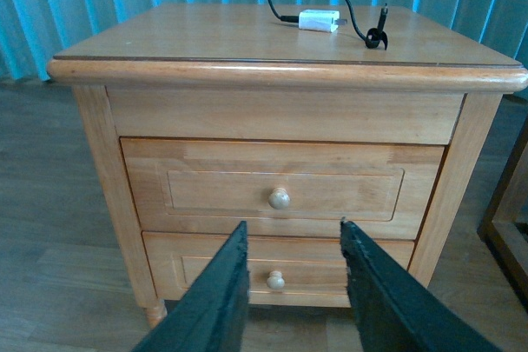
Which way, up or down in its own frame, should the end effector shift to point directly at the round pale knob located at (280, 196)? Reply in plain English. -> In gripper coordinates, pointing straight at the round pale knob located at (280, 196) requires the gripper to move down.
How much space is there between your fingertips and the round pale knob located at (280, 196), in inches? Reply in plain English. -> Measured from the fingertips, the round pale knob located at (280, 196) is 11.7 in away.
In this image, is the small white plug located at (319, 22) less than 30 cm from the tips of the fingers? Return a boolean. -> False
